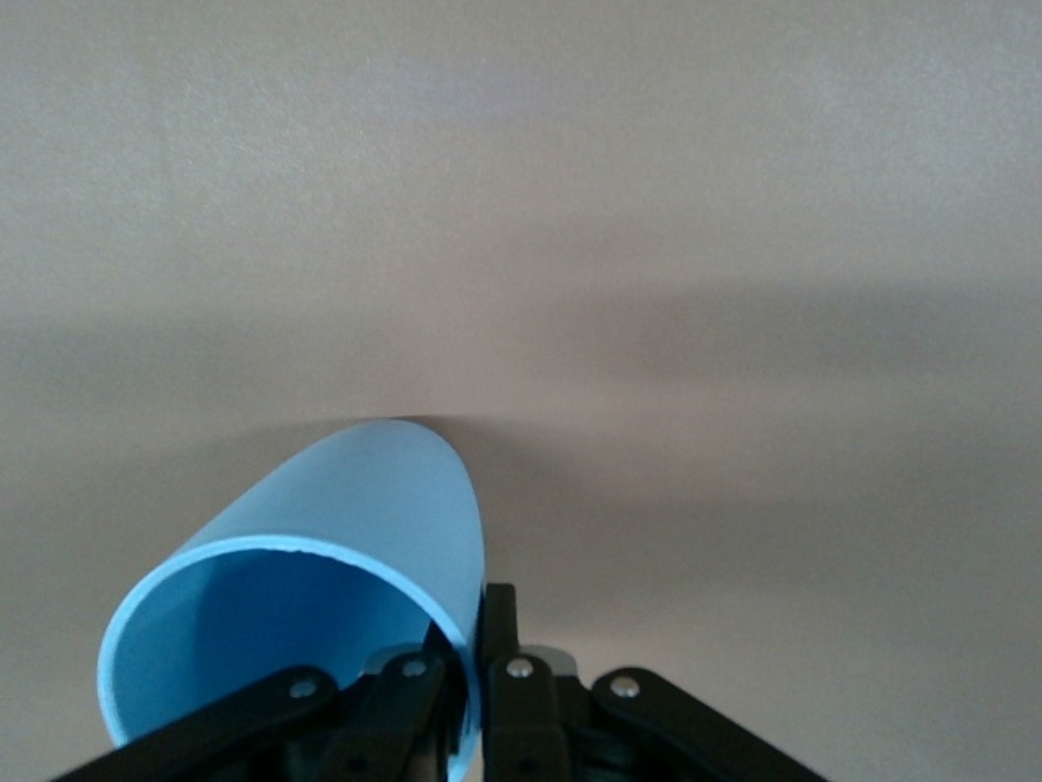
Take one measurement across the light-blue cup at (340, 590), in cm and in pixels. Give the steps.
Physical span ≈ 6.4 cm
Edge pixels: (154, 571), (478, 605)
Span in pixels = sqrt((478 - 154)^2 + (605 - 571)^2) = 326 px
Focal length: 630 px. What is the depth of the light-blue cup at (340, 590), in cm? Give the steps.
Distance = focal length * physical span / span in pixels = 630 * 6.4 / 326 = 12.4 cm
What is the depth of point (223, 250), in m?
0.205
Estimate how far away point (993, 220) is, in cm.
19.3
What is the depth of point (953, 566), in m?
0.223
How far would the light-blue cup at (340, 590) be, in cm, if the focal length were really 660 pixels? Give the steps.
Distance = focal length * physical span / span in pixels = 660 * 6.4 / 326 = 13.0 cm
